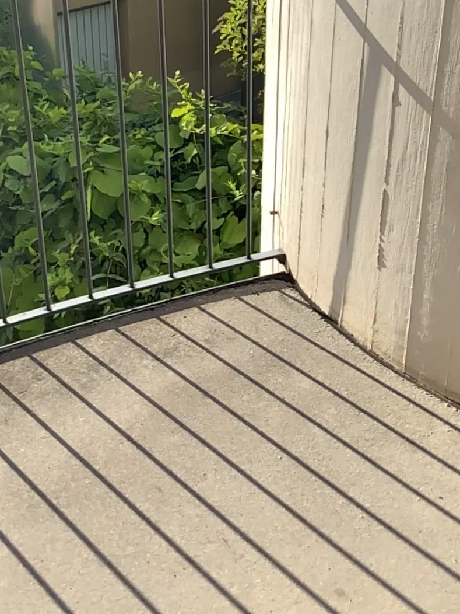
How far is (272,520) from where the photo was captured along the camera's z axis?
6.56ft

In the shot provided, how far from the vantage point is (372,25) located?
7.07ft

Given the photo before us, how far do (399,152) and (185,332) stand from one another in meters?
0.78

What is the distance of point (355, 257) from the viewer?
247cm

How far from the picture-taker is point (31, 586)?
1831 millimetres

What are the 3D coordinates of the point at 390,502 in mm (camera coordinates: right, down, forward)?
(340, 415, 2049)

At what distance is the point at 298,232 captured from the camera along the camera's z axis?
8.74 feet

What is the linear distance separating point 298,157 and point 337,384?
640 mm

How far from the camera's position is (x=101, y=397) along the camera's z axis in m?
2.33

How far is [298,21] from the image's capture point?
2434 mm

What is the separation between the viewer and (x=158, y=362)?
2457 millimetres

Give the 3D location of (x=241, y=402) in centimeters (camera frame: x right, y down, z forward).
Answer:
(3, 23, 232)

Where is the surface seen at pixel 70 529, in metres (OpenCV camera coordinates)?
(-0.33, 0.46, 1.96)

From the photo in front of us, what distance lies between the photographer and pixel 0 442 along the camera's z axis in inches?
85.9
